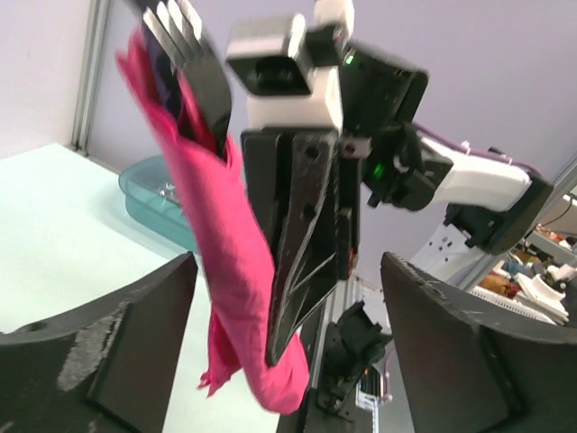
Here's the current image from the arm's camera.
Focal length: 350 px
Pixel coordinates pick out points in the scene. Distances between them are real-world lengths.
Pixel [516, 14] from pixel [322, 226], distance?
0.688 meters
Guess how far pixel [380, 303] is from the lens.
0.572 meters
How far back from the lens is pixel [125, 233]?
0.700 meters
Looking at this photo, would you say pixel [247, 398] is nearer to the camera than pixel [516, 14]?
yep
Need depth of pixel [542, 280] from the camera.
1.325 meters
